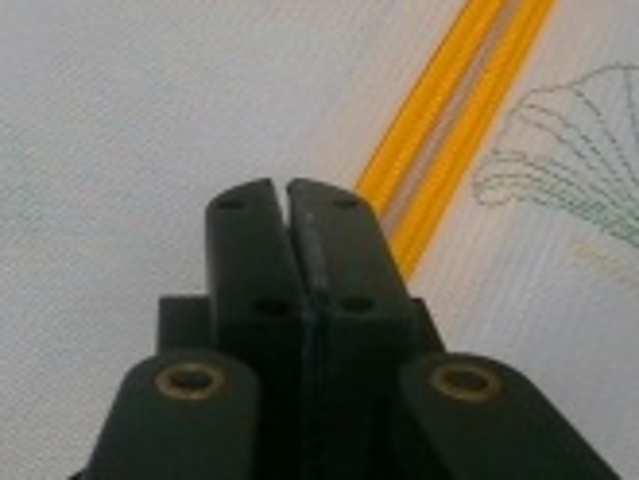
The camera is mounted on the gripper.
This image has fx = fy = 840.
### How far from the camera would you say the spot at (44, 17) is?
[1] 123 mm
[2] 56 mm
[1] 123 mm

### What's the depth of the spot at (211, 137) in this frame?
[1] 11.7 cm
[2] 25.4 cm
[1] 11.7 cm

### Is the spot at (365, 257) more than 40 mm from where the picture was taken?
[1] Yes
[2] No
[1] Yes

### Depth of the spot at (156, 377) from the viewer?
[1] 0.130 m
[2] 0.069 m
[2] 0.069 m

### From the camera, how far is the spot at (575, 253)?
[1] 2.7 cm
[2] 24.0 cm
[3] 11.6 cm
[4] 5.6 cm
[3] 11.6 cm

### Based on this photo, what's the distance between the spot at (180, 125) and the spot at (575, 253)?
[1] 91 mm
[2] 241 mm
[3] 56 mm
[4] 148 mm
[3] 56 mm

